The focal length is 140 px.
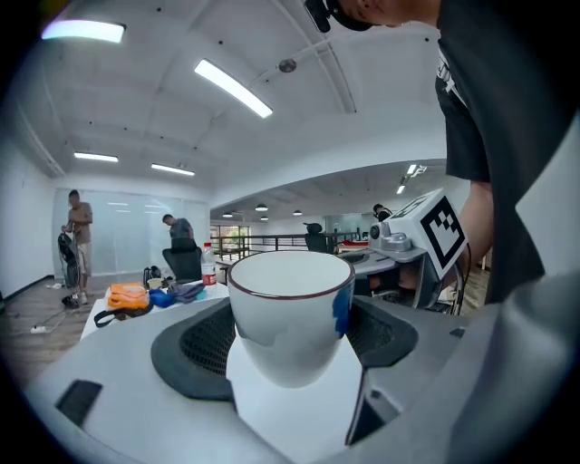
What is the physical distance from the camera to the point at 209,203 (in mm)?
4972

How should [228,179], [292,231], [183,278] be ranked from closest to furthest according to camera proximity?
[183,278]
[228,179]
[292,231]

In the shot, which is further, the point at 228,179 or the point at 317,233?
the point at 228,179

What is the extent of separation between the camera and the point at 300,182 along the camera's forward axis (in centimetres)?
298.7

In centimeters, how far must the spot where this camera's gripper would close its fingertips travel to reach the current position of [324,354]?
5.2

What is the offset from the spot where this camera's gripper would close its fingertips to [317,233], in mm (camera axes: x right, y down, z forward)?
(358, -28, 1791)

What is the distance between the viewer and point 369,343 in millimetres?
57

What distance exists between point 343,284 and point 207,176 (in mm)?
6308

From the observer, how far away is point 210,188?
4961mm

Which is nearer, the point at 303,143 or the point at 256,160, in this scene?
the point at 303,143

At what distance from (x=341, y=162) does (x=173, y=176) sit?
5.373m

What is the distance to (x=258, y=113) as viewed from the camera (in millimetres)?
1662

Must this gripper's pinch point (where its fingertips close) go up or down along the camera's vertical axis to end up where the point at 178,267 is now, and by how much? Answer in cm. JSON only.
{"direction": "down", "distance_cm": 35.4}

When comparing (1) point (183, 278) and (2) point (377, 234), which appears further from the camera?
(1) point (183, 278)

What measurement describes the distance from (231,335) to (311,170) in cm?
302.4

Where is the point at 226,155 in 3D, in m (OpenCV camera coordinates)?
(-2.163, -2.521, 3.932)

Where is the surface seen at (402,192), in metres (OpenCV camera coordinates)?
(4.281, -1.506, 4.323)

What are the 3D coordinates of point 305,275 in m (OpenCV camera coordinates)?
(0.008, 0.026, 0.076)

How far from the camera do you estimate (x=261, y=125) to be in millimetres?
2878

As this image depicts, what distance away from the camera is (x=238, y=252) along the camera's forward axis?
4.812 m

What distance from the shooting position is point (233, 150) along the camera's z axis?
375.4cm

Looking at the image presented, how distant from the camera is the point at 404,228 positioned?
12.1cm

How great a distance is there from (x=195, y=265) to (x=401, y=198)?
20.844ft

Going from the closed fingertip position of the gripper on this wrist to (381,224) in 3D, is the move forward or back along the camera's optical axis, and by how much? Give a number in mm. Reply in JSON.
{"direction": "forward", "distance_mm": 46}

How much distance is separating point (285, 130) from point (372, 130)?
2045 millimetres

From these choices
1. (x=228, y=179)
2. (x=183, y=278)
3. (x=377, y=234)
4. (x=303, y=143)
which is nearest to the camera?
(x=377, y=234)

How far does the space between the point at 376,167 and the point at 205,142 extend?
14.563 ft
